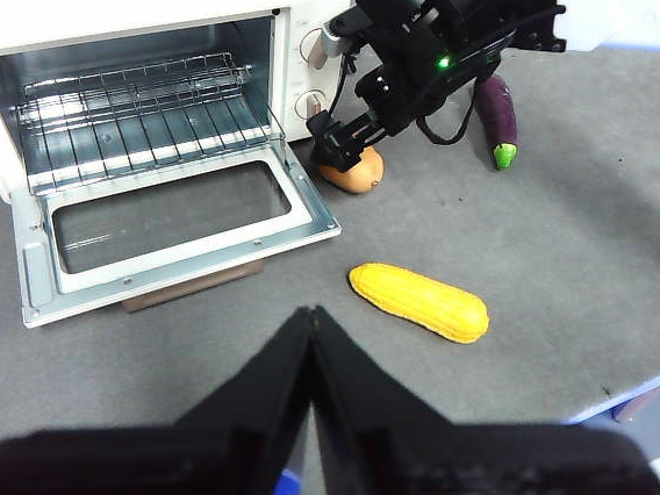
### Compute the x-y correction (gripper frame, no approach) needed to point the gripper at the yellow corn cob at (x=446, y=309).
right by 12.4 centimeters; down by 17.7 centimeters

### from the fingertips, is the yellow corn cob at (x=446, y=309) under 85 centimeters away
yes

